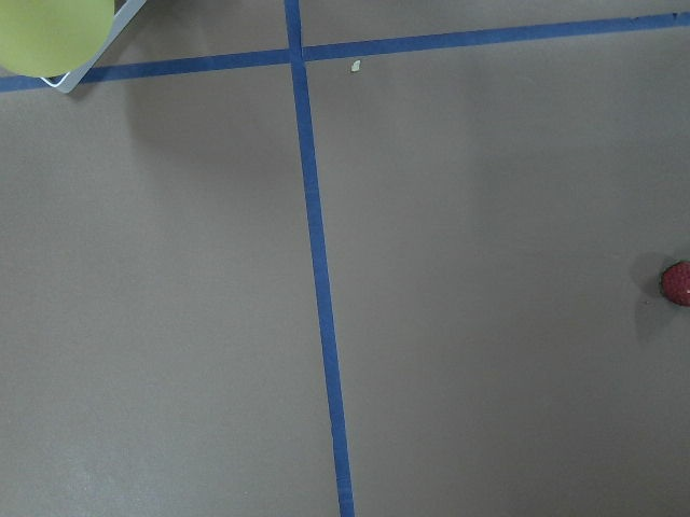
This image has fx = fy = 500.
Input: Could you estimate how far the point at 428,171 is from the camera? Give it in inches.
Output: About 13.6 inches.
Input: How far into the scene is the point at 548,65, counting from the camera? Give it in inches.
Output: Its depth is about 13.6 inches.
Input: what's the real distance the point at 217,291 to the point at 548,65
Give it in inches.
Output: Around 10.9 inches.
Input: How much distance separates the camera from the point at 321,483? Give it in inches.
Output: Roughly 13.7 inches.
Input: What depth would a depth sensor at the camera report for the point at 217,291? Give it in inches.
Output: Estimated at 13.5 inches.
